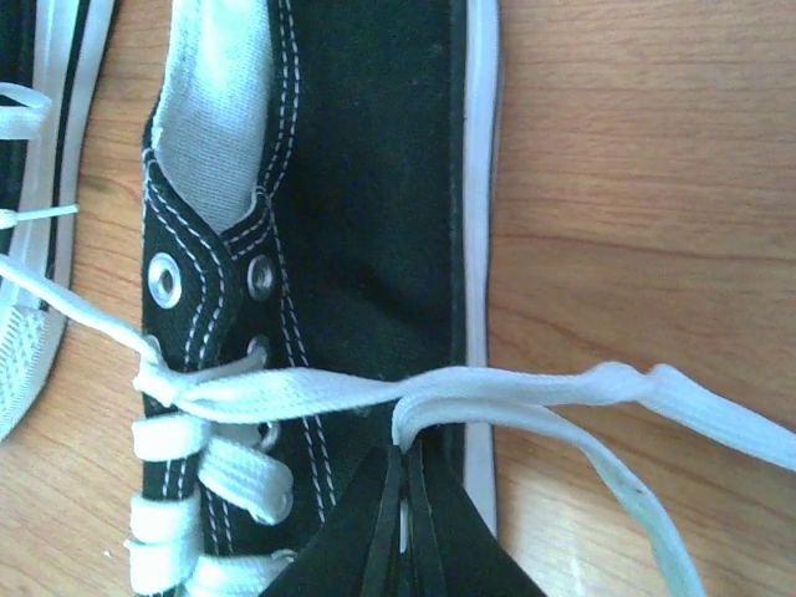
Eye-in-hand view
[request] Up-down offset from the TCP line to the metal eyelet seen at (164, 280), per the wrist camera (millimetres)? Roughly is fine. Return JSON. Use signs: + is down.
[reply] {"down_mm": -36}
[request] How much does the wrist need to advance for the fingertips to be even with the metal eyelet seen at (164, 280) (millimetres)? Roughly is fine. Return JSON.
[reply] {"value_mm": 9}
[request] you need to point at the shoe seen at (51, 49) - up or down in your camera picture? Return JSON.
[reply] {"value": "up"}
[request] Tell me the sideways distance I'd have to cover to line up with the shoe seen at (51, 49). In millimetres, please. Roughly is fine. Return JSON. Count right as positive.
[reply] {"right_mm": -126}
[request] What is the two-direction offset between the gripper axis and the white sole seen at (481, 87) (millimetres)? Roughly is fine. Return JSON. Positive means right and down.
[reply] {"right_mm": 17, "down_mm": -67}
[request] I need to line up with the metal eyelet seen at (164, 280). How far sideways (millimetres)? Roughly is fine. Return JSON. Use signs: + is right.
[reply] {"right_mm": -44}
